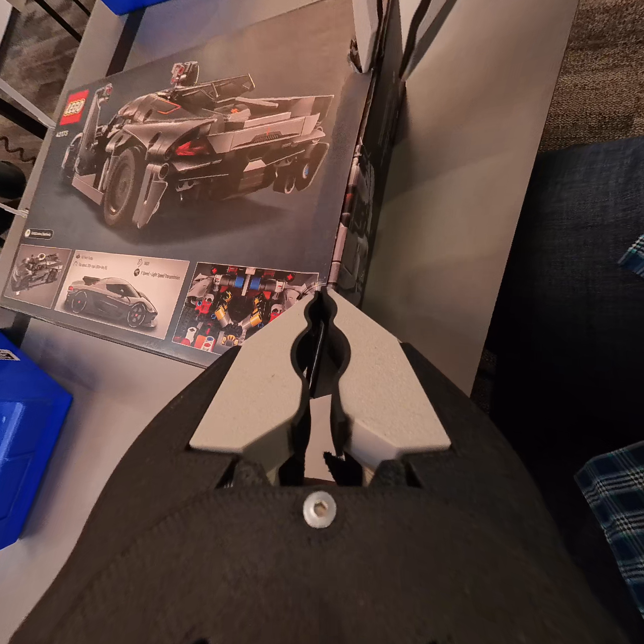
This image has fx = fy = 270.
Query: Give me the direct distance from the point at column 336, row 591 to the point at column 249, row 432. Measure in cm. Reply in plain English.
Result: The distance of the point at column 336, row 591 from the point at column 249, row 432 is about 3.6 cm.
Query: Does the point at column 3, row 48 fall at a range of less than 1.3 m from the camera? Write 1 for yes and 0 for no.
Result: 0
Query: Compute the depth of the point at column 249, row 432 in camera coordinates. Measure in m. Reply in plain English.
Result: The camera is separated from the point at column 249, row 432 by 0.067 m.
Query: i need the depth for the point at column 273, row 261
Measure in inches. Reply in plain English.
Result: Along the camera's viewing axis, the point at column 273, row 261 is 6.6 in out.
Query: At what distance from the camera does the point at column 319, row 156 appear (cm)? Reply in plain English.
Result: Measured from the camera, the point at column 319, row 156 is 16.8 cm away.
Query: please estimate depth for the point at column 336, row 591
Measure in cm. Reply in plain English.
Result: Relative to the camera, the point at column 336, row 591 sits at a depth of 4.0 cm.
